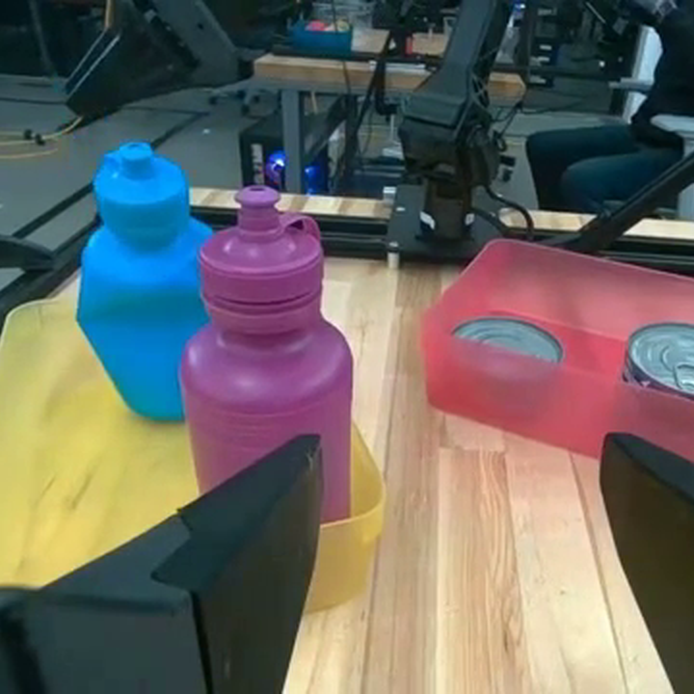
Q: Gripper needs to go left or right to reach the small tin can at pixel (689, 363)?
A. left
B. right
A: B
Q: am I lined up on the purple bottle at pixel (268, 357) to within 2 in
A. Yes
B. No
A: B
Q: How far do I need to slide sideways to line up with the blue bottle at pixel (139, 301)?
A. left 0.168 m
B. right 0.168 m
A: A
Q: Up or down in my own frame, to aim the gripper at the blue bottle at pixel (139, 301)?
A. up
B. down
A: B
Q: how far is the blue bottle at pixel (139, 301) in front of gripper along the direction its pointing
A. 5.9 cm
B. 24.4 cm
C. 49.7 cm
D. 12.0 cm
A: B
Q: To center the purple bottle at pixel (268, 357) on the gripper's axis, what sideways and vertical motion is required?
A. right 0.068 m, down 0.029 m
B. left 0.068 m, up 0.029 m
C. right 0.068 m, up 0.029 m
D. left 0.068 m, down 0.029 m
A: D
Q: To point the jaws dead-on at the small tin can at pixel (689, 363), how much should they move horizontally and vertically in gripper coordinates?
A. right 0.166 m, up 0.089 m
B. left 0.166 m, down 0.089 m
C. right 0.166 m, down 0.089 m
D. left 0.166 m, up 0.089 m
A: C
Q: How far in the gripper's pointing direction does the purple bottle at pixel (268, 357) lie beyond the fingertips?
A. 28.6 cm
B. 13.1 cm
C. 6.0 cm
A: B
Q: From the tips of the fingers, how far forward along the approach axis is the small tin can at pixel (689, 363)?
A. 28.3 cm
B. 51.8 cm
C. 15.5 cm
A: A
